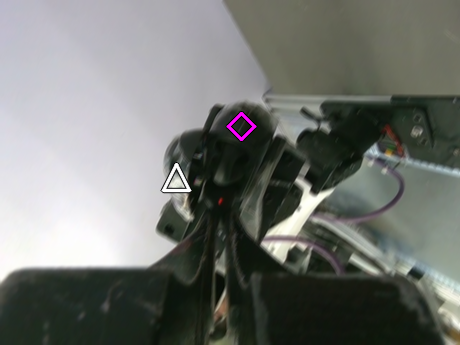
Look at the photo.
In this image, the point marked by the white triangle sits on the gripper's left.
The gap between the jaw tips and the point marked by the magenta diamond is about 6.0 cm.
